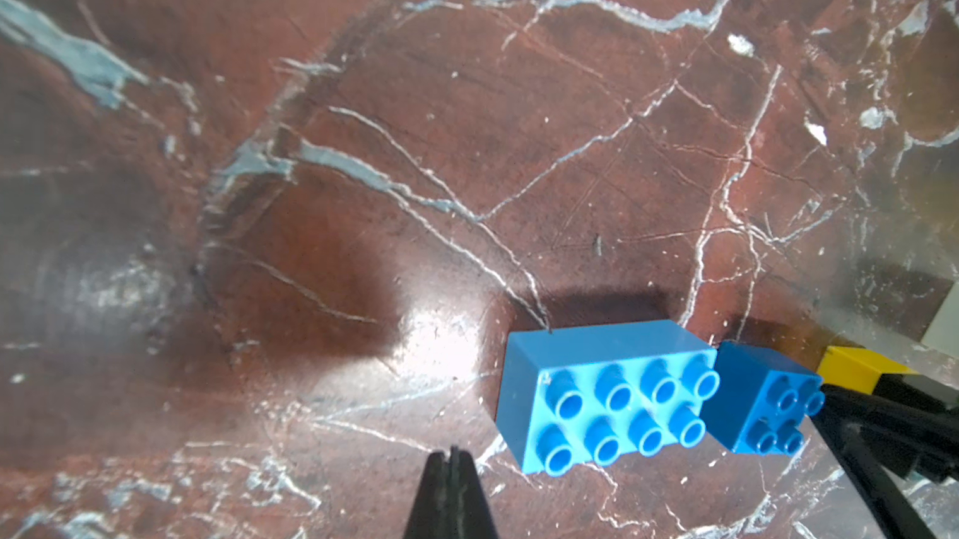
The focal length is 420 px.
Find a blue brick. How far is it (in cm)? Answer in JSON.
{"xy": [605, 391], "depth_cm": 11.5}
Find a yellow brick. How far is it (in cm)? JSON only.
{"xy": [853, 367], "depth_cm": 18.1}
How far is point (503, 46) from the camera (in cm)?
10.3
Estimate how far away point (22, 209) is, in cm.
8.2
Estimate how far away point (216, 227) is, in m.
0.094
